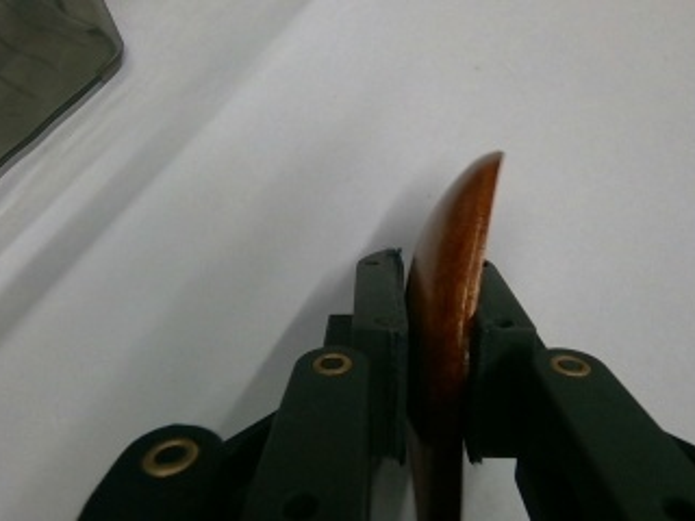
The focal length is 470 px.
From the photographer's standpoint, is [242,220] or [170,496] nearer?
[170,496]

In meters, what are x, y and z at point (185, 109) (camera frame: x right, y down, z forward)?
(-0.045, -0.043, 0.135)

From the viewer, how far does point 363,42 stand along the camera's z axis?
14.8 cm

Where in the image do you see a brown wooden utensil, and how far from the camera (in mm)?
[452, 272], 81 mm

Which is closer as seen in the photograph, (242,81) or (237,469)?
(237,469)

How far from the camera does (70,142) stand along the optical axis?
5.09 inches

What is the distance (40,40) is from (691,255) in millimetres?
175

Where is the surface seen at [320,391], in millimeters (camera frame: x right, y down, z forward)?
(-4, 18, 64)

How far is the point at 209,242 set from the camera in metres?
0.120

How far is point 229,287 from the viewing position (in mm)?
115

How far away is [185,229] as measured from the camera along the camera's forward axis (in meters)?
0.121

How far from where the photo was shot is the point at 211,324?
112mm

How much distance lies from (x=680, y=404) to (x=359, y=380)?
9.0 cm

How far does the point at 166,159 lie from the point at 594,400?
11.5cm

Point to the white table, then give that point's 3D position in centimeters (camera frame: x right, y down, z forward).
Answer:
[680, 163], at (10.1, -2.9, 13.5)

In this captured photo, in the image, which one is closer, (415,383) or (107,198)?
(415,383)

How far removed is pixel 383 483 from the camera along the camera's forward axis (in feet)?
0.273

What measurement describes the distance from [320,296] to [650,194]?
10.0cm

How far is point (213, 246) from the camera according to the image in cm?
11.9
